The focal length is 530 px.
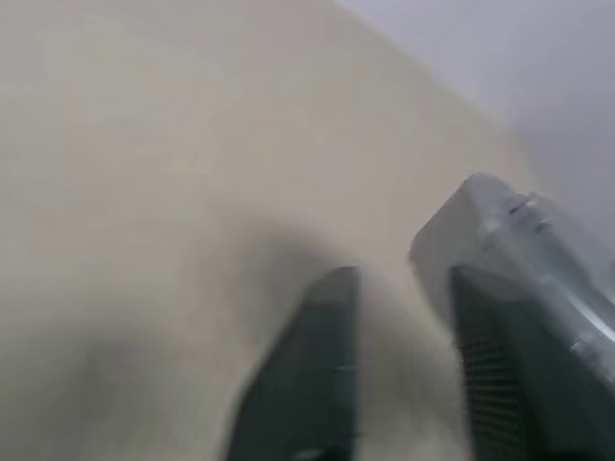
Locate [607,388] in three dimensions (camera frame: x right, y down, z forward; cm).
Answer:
(3.8, 2.0, 6.4)

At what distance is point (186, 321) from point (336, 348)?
0.098 m

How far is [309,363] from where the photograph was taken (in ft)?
0.230

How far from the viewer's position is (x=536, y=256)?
4.16 inches

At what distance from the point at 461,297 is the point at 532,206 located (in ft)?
0.125

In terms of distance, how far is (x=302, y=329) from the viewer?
7.6 cm

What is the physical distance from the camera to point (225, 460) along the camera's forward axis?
6.4cm

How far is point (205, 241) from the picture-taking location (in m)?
0.192

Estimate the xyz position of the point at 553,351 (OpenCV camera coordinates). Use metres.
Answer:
(0.033, 0.016, 0.069)

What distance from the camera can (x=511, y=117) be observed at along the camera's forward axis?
78.8cm

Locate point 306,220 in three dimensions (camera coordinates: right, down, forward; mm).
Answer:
(0, -5, 244)

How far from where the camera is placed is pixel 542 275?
0.337 ft

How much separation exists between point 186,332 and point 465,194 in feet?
0.293

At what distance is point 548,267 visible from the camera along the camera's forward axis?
10.4 cm

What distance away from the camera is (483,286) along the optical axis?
3.44 inches
